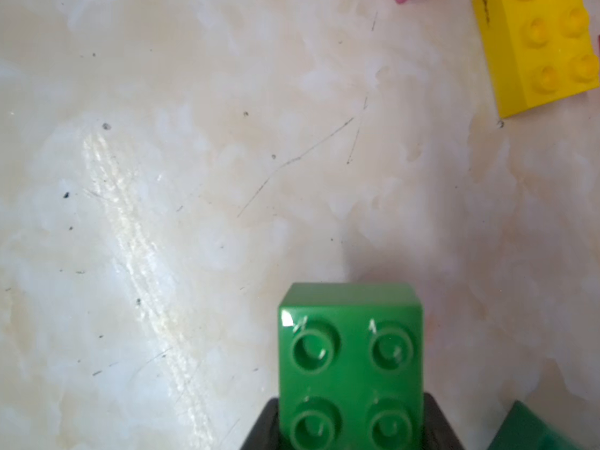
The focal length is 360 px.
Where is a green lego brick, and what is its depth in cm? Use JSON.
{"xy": [348, 328], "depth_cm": 7.6}
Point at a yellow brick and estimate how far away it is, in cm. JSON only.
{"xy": [531, 15], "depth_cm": 13.4}
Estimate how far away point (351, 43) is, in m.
0.141
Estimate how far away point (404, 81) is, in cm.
14.5
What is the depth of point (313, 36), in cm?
13.8
